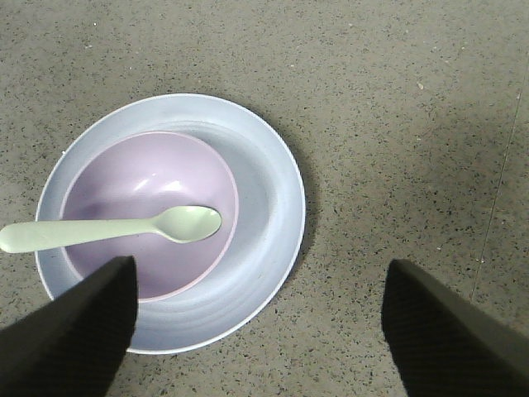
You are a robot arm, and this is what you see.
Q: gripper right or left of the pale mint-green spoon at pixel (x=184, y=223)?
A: right
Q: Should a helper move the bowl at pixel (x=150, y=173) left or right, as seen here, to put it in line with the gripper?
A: right
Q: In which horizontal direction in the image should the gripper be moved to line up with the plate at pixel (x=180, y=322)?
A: left
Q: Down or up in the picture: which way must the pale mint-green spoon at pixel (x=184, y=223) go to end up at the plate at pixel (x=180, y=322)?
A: down
